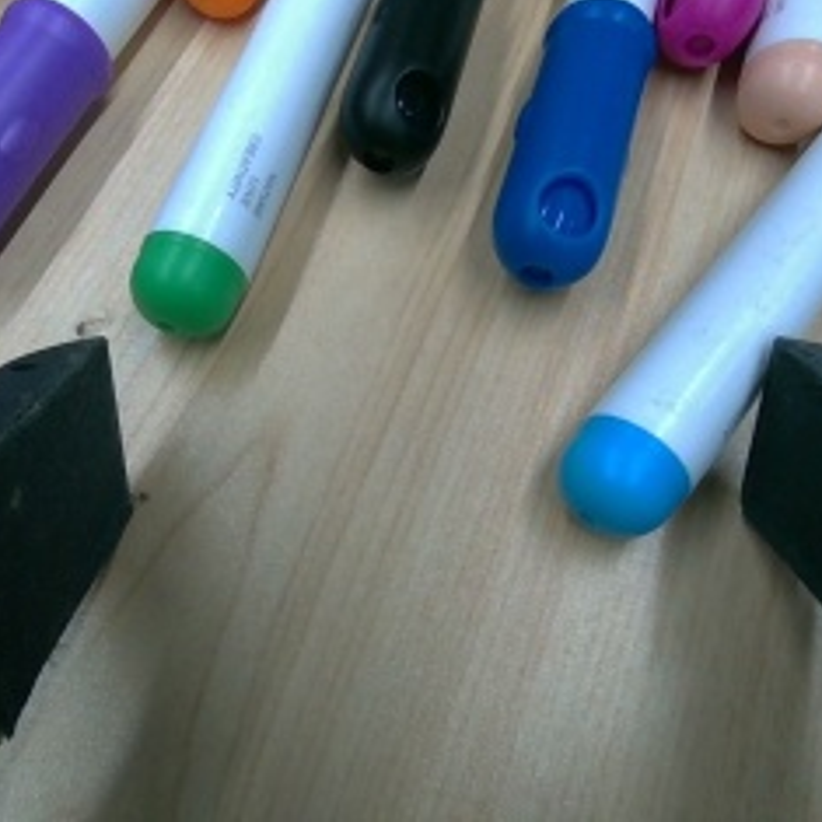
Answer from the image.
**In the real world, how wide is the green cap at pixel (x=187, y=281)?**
Around 1.4 cm, I'd say.

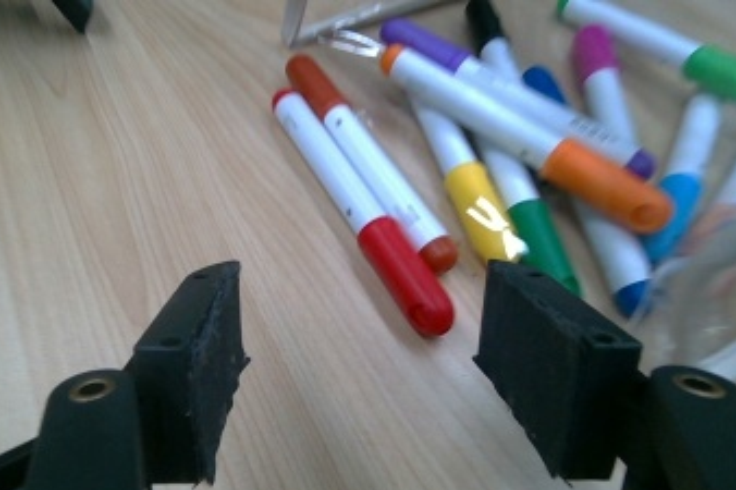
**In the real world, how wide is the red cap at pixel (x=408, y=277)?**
Around 1.5 cm, I'd say.

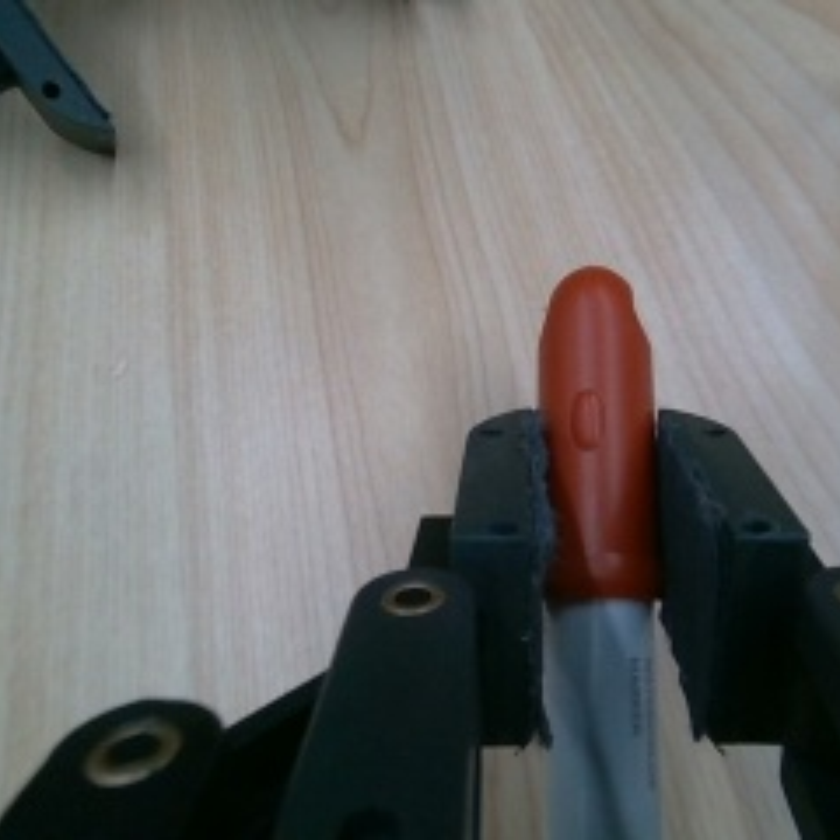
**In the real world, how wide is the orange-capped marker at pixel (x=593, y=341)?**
Around 1.3 cm, I'd say.

